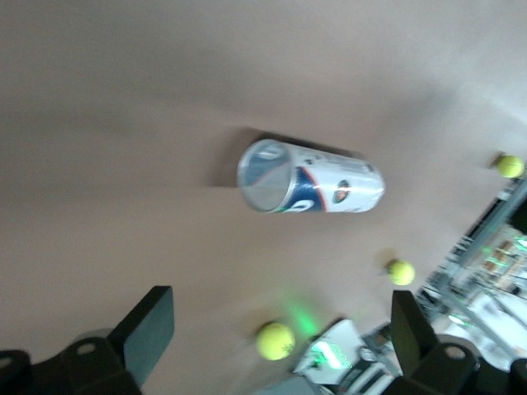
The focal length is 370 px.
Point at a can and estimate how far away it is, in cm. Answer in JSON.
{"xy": [282, 177], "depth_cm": 36.9}
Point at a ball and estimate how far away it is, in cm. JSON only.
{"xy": [274, 338], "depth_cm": 69.5}
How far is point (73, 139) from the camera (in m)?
0.264
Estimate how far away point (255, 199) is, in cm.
38.5
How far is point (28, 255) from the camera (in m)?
0.297
